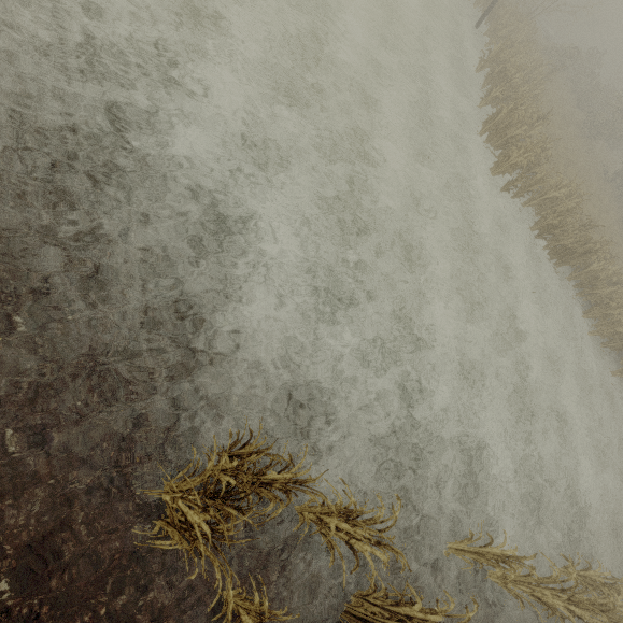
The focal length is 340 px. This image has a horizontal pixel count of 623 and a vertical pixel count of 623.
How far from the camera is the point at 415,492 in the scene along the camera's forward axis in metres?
6.51

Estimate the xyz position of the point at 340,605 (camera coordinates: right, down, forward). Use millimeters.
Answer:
(405, 4130, 5006)

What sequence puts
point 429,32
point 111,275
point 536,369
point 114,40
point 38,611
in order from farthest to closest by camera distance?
point 429,32 > point 536,369 > point 114,40 > point 111,275 > point 38,611

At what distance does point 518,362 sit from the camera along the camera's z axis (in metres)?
10.4

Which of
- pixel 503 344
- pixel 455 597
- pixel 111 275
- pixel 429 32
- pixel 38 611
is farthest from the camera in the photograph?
pixel 429 32

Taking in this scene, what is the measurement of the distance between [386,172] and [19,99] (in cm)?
804

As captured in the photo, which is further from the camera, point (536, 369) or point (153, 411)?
point (536, 369)

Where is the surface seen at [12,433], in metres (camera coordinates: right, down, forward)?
(-3.08, 1.24, 3.56)

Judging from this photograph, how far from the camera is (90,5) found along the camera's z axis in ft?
18.9

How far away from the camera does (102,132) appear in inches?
203

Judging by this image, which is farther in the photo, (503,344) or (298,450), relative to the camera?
(503,344)

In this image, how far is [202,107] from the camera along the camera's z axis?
650 cm

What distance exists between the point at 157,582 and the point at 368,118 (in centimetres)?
1121

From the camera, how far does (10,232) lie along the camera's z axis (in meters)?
4.07

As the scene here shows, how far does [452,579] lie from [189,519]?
552 cm

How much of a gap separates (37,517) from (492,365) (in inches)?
386

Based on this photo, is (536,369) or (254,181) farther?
(536,369)

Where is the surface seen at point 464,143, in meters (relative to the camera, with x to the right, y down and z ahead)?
(6.09, -6.73, 13.59)

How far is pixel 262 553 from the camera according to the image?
462cm

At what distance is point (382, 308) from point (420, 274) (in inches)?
79.1

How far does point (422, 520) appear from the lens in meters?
6.38

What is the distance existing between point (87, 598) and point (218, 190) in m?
5.69
